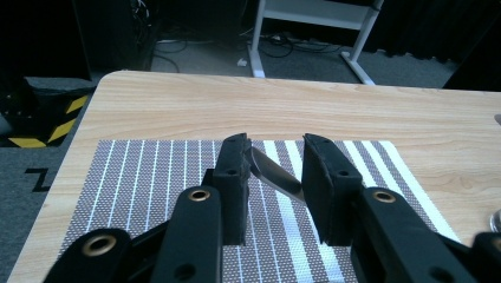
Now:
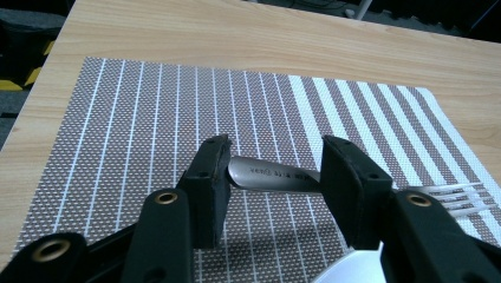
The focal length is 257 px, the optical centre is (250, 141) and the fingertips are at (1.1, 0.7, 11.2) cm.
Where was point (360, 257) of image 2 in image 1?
out of view
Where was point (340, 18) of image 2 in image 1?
[314, 82]
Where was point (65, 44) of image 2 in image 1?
[85, 131]
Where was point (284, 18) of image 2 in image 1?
[263, 88]
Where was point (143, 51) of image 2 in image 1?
[144, 130]
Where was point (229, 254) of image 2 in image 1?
out of view
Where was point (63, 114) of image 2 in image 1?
[80, 190]
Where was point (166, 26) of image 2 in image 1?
[163, 107]
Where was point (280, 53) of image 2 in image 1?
[258, 121]
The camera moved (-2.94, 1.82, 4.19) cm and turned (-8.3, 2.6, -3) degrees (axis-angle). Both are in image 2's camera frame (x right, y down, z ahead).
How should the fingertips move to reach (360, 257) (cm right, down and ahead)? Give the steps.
Same point in image 1: out of view, so can't triangulate
Depth ≈ 11.3 cm
Right of the camera = (x - centre x) · depth / focal length = (360 - 250) · 11.3 / 257 = 4.8 cm
Down from the camera = (y - centre y) · depth / focal length = (257 - 141) · 11.3 / 257 = 5.1 cm
Offset = (right, down, depth) - fingertips = (4.8, 5.1, 11.3) - (1.1, 0.7, 11.2) = (3.7, 4.4, 0.1) cm
Is that point where the fingertips would close? no
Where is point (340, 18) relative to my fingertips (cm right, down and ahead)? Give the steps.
Same point in image 1: (314, 82)
Lens distortion: small
Corrected for the turn = (314, 82) rotated by (8.3, -2.6, 3) degrees = (308, 45)
Disparity in x = 308 - 340 = -32 px
Pixels from centre = 308 - 250 = 58 px
Depth = (focal length · move right - pixels from centre · move ahead) / disparity = (257 · (-2.94) - 58 · 4.19) / (-32) = (-755.58 - 243.02) / (-32) = -998.6 / (-32) = 31.2 cm
Right of the camera ≈ 11.1 cm
Down from the camera ≈ -15.2 cm
Offset = (right, down, depth) - fingertips = (11.1, -15.2, 31.2) - (1.1, 0.7, 11.2) = (10.0, -15.9, 20.0) cm
Is that point where the fingertips would close? no
